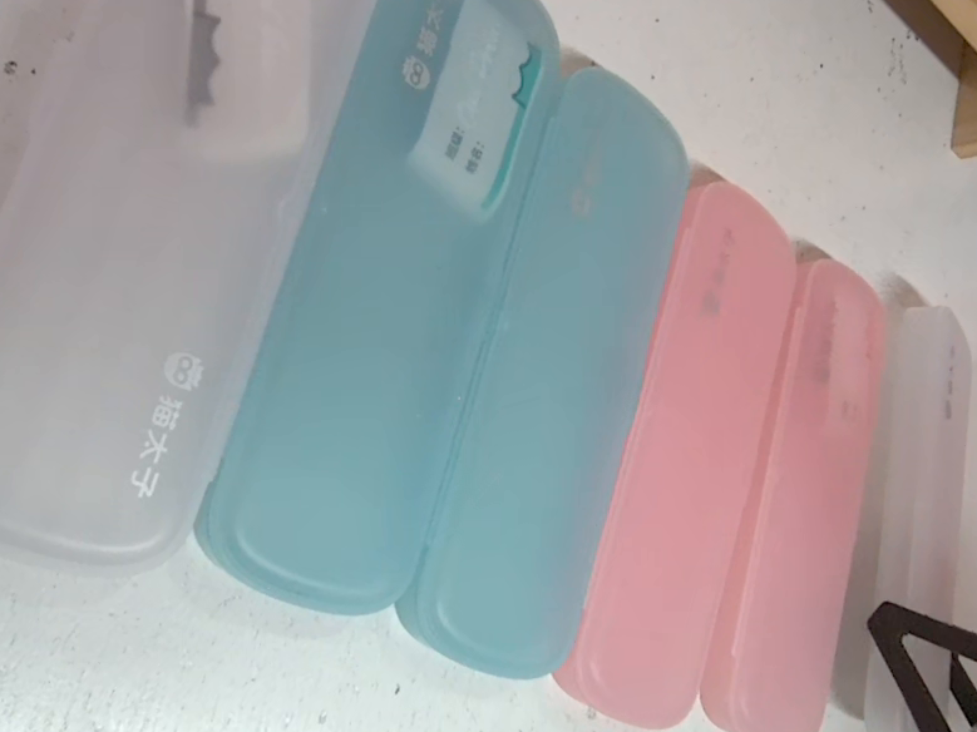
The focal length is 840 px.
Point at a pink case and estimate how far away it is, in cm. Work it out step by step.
Position in the image: (692, 448)
Endpoints: (617, 717), (759, 205)
Size in the image = √((759 − 617)² + (717 − 205)²) = 531 px
Real size ≈ 22.0 cm
Depth = focal length × real size ÷ size in the image = 840 × 22.0 ÷ 531 = 34.8 cm
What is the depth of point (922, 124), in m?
0.491
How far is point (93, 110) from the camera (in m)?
0.231
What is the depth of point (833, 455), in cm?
42.0
